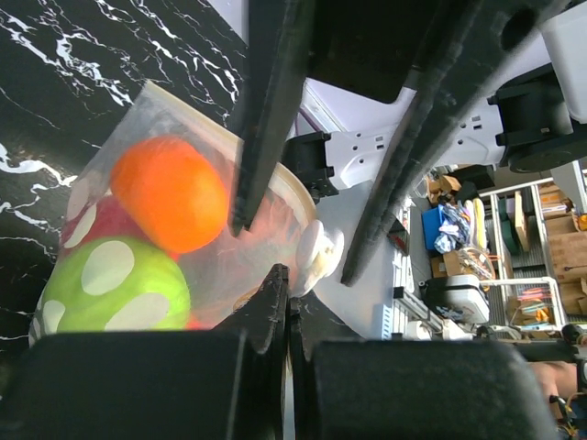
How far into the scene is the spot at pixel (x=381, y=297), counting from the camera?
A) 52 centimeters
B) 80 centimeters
B
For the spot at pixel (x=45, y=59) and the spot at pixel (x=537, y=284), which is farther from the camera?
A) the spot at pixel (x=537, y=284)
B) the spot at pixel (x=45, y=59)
A
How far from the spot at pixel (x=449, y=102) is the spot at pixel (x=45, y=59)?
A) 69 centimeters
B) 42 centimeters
B
